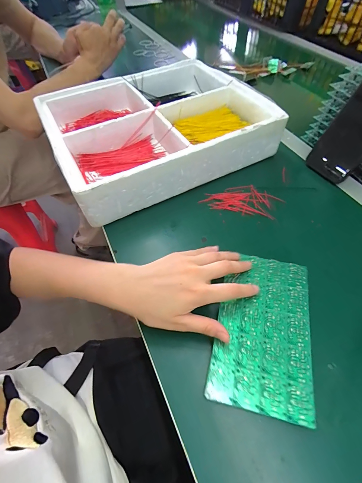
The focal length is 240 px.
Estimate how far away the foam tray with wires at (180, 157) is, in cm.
46.3
